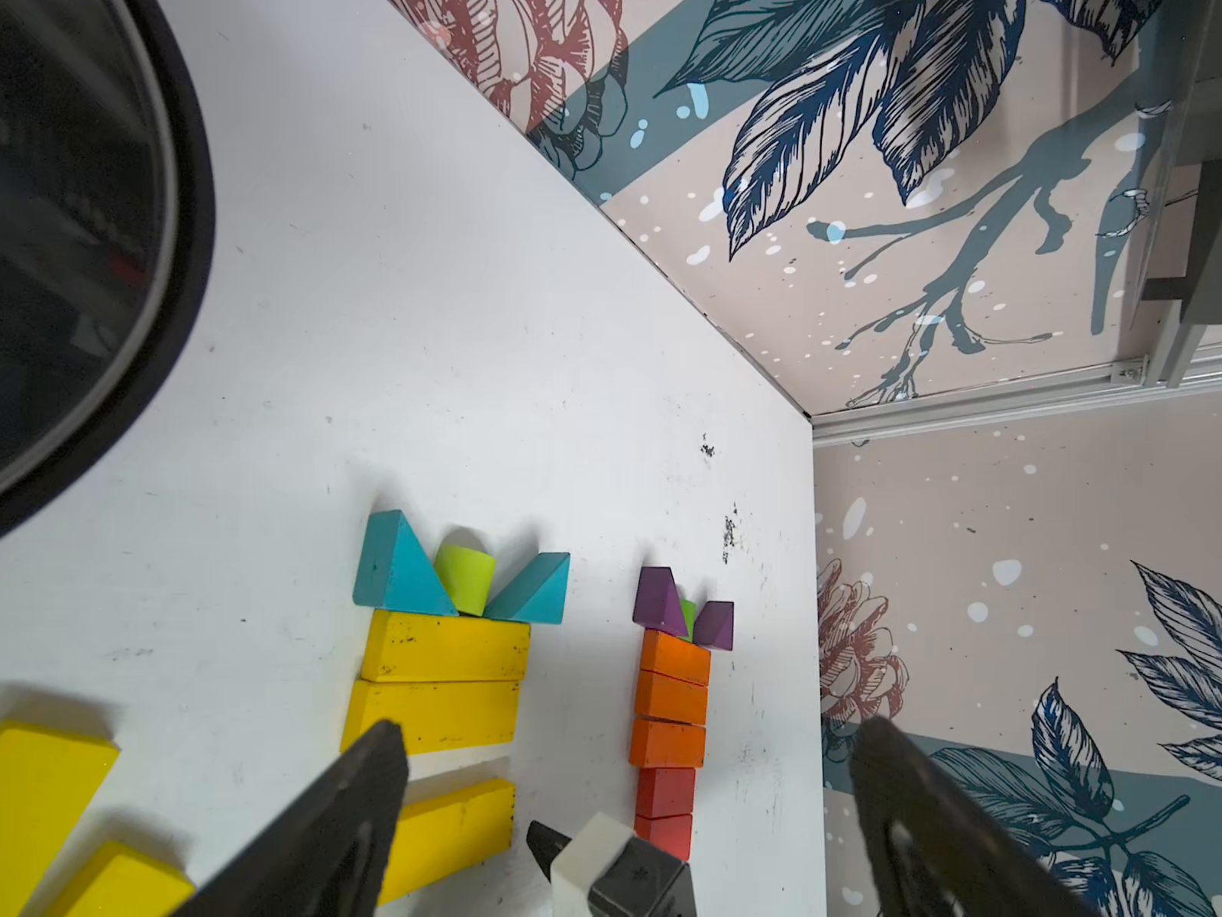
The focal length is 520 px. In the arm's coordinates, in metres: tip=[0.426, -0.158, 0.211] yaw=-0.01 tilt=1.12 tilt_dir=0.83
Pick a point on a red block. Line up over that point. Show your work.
Red block: pixel (664, 794)
Where the gripper would land: (233, 666)
Error right in the image ~ 0.288 m
Error up in the image ~ -0.111 m
Image right, in the arm's axes = (cos(yaw), sin(yaw)) = (cos(-0.01), sin(-0.01)) = (1.000, -0.010)
Image up, in the arm's axes = (-sin(yaw), cos(yaw)) = (0.010, 1.000)
Move = error right * image right + error up * image up = 0.288 * (1.000, -0.010) + (-0.111) * (0.010, 1.000) = (0.287, -0.114) m
Target = tip + move = (0.426, -0.158) + (0.287, -0.114) = (0.713, -0.272) m
Distance to move = sqrt(0.287**2 + (-0.114)**2) = 0.309 m
Lined up before moving (within 0.02 m)? 0.309 >= 0.02, so no
